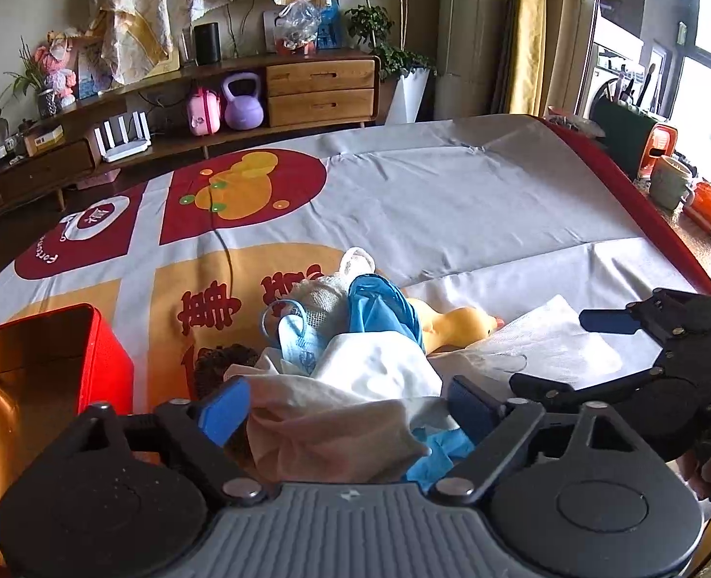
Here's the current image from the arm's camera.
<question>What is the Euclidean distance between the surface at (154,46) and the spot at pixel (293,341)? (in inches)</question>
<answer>69.9 inches.</answer>
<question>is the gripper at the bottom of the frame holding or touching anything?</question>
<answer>Its fingers are open around a pile of white and blue cloth-like items, but it's unclear whether they're touching it.</answer>
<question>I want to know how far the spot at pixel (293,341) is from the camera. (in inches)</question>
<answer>8.0 inches.</answer>
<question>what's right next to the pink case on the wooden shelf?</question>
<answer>A purple kettlebell is sitting right next to it.</answer>
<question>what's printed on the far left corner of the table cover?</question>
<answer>A dark red patch with a white circle and some lettering in it.</answer>
